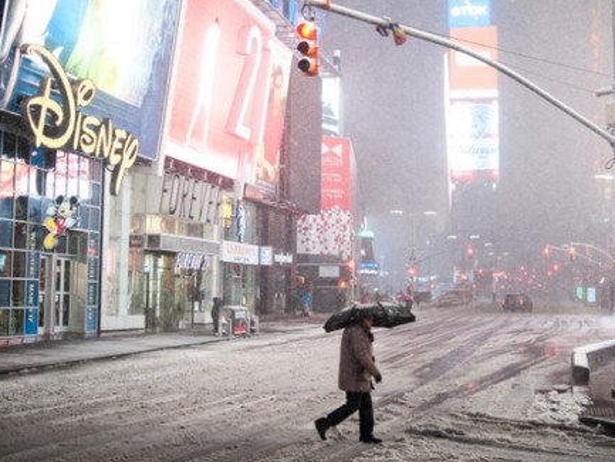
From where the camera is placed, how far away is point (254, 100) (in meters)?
48.2

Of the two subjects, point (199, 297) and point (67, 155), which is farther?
point (199, 297)

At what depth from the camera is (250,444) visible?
984 centimetres

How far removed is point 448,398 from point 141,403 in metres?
5.53

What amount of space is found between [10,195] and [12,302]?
151 inches

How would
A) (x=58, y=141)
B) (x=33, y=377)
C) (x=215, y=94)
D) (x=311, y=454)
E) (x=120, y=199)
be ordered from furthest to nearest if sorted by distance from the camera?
(x=215, y=94) > (x=120, y=199) > (x=58, y=141) > (x=33, y=377) > (x=311, y=454)

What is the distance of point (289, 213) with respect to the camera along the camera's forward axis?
68.7m

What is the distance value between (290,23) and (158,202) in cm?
2001

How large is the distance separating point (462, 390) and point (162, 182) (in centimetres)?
2584

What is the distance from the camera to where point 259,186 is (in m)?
54.2

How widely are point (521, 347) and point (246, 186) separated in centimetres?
2916

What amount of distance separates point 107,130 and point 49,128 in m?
3.91

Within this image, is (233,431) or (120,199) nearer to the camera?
(233,431)

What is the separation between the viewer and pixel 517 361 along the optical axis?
870 inches

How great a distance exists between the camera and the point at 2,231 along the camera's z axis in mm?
28201

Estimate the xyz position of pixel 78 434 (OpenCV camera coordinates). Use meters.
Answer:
(-3.08, 2.74, 10.64)

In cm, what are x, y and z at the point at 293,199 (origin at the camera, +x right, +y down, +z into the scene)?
(-119, -264, 6618)

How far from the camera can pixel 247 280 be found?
54.8m

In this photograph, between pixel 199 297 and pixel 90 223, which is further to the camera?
pixel 199 297

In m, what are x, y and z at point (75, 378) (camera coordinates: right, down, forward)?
(-5.34, 3.41, 18.22)

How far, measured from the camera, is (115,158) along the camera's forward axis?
1305 inches

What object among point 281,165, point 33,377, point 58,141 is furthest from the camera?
point 281,165

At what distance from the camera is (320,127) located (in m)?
73.2
